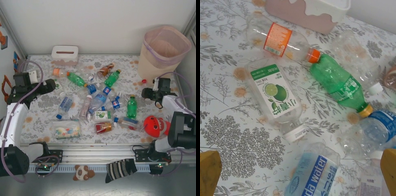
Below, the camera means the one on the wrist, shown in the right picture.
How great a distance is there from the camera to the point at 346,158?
332mm

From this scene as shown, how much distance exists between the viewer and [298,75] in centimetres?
36.1

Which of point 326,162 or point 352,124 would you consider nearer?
point 326,162

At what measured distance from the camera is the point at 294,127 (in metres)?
0.28

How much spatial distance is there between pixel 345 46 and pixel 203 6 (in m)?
0.33

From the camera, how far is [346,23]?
47.9 cm

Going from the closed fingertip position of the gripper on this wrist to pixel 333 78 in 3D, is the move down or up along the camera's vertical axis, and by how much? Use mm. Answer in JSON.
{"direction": "up", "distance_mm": 74}

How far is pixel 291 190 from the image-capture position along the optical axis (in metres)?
0.25

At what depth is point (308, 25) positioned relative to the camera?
40.0cm

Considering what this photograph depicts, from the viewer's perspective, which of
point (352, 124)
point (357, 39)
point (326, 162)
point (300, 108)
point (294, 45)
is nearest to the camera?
point (326, 162)

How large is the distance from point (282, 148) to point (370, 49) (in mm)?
388

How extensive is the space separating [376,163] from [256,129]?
0.24m

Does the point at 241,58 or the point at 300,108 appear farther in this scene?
the point at 241,58

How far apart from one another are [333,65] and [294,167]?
0.699 feet

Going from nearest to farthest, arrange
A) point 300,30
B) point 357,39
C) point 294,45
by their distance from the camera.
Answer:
point 294,45, point 300,30, point 357,39

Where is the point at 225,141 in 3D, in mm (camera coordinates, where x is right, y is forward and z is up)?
(-121, 268, -73)

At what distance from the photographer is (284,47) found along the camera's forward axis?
315 mm

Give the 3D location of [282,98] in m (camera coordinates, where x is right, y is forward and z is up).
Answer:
(-0.028, 0.283, 0.000)

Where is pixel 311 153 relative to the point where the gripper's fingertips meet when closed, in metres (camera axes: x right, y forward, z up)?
(0.021, 0.169, -0.056)

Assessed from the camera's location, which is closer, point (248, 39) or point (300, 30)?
point (248, 39)

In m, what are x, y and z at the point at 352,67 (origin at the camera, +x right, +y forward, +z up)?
(0.135, 0.395, 0.075)

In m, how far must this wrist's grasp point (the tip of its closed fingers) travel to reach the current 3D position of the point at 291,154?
0.22

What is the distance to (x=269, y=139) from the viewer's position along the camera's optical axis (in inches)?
11.57

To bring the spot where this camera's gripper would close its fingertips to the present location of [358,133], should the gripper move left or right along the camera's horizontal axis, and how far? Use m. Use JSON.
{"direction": "right", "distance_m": 0.113}

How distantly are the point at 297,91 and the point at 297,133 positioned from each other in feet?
0.34

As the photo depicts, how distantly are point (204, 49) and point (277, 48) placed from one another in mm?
142

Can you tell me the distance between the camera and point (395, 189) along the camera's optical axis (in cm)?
8.2
